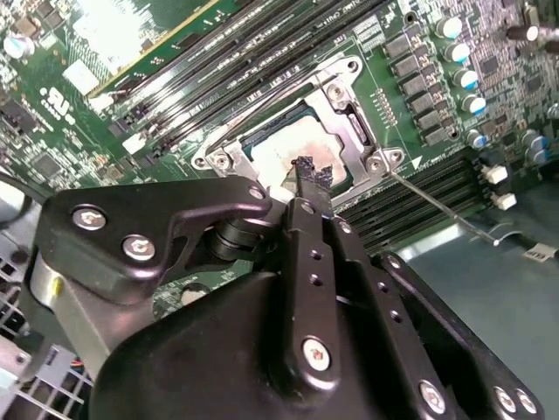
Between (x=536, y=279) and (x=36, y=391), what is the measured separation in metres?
0.29

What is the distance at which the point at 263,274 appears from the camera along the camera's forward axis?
0.09 m

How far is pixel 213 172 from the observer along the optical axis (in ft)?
0.65

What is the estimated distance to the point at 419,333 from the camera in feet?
0.34

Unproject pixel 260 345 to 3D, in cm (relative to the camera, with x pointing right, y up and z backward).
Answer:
(-0.3, -2.7, -6.8)

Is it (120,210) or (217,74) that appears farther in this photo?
(217,74)

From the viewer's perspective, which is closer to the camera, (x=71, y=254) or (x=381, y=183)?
(x=71, y=254)

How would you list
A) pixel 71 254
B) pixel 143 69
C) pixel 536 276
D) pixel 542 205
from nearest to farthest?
1. pixel 71 254
2. pixel 143 69
3. pixel 536 276
4. pixel 542 205

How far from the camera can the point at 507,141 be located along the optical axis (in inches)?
7.43

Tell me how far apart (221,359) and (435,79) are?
0.17m

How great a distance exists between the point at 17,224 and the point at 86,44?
139mm

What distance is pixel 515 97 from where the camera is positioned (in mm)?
177

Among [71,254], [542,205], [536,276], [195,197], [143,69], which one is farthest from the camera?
[542,205]

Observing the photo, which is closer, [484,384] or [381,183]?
[484,384]

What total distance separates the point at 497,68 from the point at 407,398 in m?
0.17

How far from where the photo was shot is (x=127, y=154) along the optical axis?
191mm

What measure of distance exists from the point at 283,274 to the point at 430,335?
50 millimetres

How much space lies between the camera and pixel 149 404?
0.162 ft

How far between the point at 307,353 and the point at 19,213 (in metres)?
0.23

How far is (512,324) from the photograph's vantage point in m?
0.16

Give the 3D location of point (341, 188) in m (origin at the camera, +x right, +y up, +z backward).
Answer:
(0.036, 0.011, -0.197)

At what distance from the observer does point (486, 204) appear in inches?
7.78

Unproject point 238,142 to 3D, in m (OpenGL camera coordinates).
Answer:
(-0.021, 0.034, -0.181)
